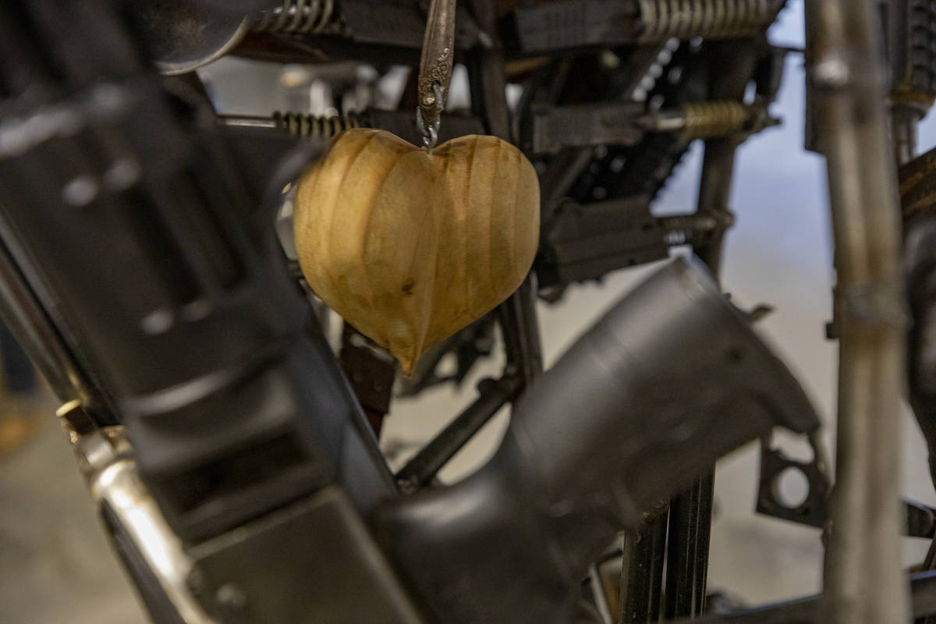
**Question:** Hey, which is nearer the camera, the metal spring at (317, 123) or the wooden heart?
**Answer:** Should be the wooden heart.

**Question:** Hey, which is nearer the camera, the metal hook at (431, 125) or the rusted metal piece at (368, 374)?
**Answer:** Should be the metal hook.

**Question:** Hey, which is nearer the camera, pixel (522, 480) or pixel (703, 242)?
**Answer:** Should be pixel (522, 480).

